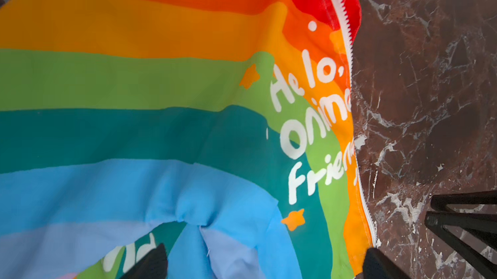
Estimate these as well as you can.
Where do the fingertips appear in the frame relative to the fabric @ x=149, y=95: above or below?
The fingertips appear below the fabric @ x=149, y=95 in the frame.
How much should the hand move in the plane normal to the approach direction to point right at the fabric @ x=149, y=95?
Move 7.8 centimetres left and 4.1 centimetres up.
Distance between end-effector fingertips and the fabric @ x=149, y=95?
Something like 12.5 centimetres.
